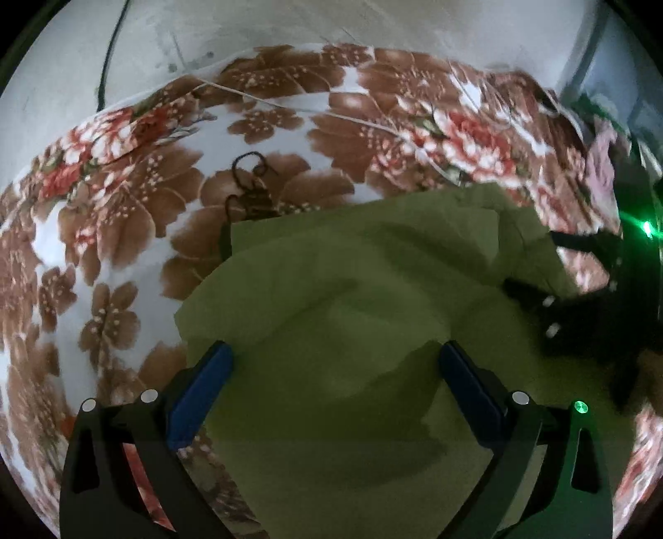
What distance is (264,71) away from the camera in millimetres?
266

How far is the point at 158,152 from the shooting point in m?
0.221

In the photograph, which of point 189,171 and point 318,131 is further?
point 318,131

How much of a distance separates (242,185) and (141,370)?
19.5 cm

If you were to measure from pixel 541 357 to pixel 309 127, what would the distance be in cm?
32.2

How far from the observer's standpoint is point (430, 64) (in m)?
0.315

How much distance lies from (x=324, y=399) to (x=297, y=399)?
0.042 feet

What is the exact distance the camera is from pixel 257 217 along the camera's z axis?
228 millimetres

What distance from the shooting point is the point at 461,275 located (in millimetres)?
163

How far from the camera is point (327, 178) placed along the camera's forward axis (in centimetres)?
25.6

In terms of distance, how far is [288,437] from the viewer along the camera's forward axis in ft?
0.331

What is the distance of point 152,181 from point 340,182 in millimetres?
209

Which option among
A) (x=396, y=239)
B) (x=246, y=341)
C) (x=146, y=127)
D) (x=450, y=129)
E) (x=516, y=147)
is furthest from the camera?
(x=516, y=147)

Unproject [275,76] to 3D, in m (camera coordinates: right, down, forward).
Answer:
(-0.085, -0.276, 0.269)

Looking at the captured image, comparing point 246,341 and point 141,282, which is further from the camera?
point 141,282

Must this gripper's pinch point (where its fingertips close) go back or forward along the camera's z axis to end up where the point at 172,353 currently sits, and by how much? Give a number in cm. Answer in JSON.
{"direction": "forward", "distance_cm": 2.3}

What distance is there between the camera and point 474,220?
0.173 m

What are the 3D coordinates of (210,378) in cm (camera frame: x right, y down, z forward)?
(-5.1, 4.1, 8.7)

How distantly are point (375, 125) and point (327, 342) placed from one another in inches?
11.20

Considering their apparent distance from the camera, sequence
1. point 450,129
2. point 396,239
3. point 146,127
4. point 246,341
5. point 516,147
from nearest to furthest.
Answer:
1. point 246,341
2. point 396,239
3. point 146,127
4. point 450,129
5. point 516,147

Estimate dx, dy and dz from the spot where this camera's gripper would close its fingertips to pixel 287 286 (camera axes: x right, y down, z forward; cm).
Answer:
(-2.5, -2.9, 0.0)

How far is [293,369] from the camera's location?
116 millimetres

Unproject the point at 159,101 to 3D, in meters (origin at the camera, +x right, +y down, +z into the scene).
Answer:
(-0.249, -0.244, 0.230)

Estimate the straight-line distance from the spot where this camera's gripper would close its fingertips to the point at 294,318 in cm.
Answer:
2.5

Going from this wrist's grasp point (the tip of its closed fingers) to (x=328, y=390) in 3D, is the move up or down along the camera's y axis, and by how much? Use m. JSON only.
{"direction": "down", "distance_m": 0.019}

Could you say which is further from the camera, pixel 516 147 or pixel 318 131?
pixel 516 147

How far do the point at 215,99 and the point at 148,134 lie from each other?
100mm
